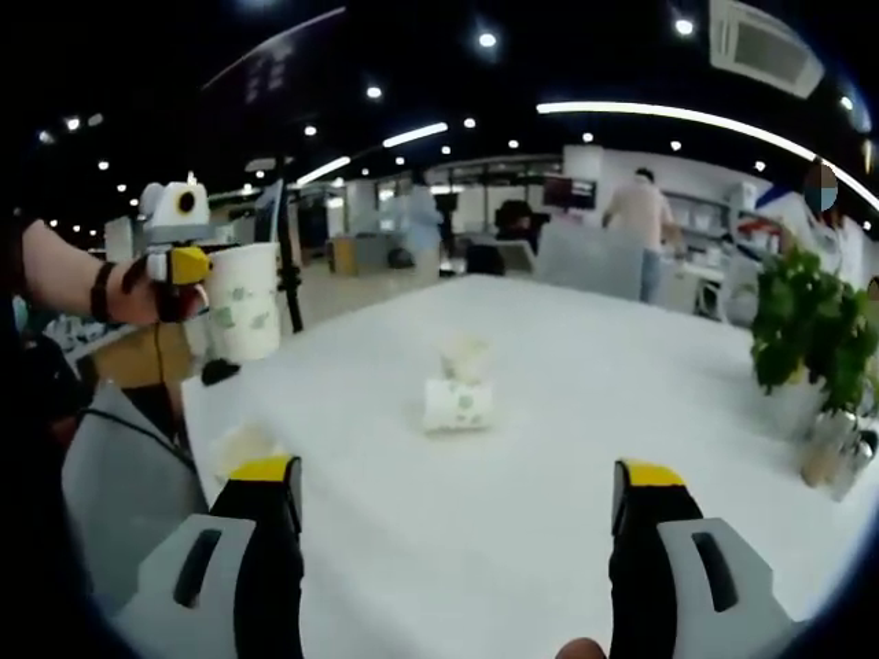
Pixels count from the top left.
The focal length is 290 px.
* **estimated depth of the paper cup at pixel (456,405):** 34 cm.
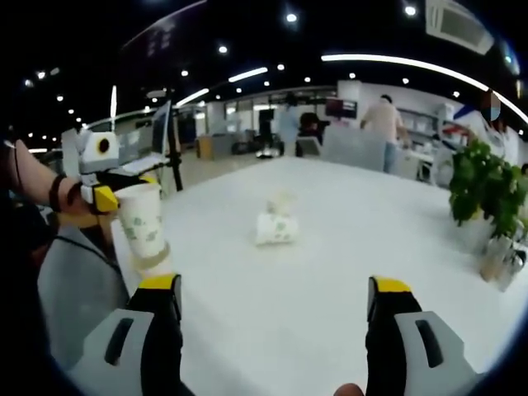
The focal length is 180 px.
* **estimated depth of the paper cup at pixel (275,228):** 35 cm.
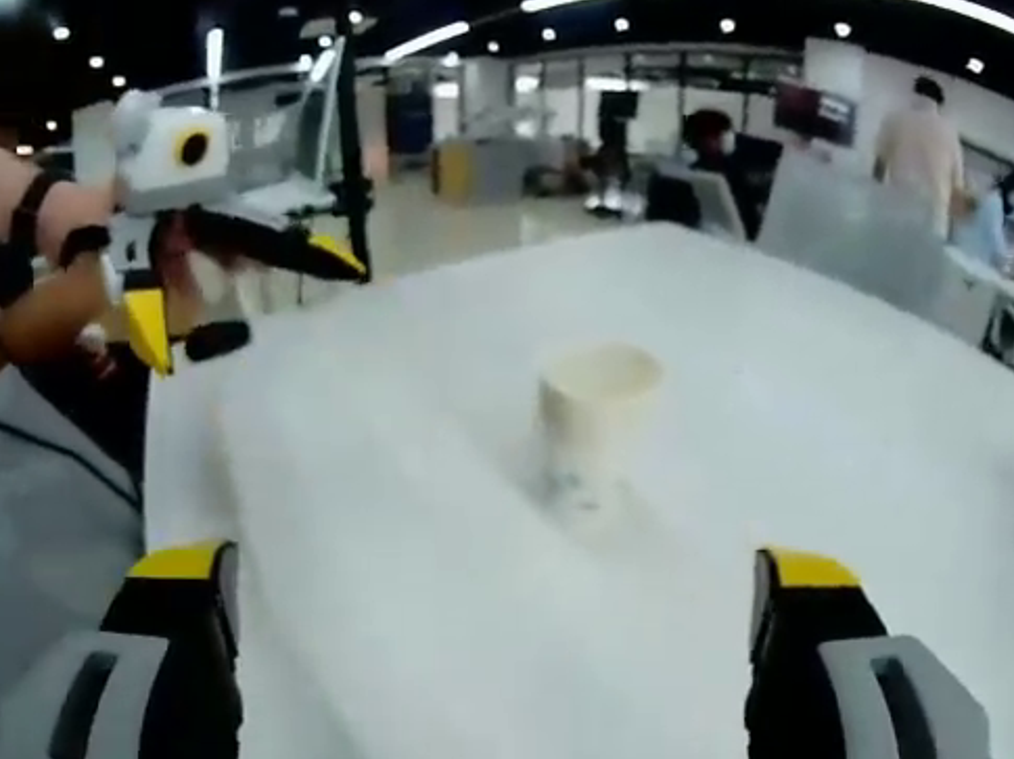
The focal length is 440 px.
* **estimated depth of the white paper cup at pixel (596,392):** 24 cm.
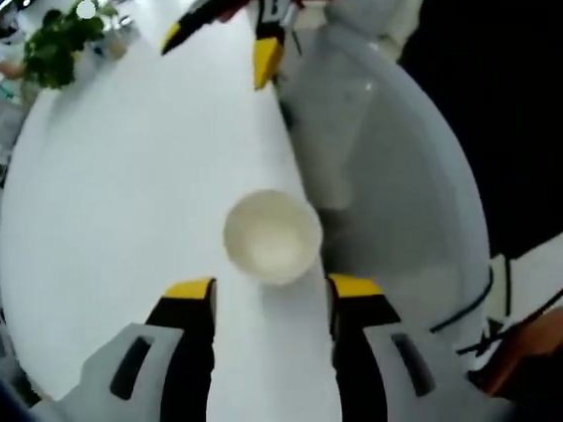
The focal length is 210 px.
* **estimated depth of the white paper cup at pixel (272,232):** 16 cm.
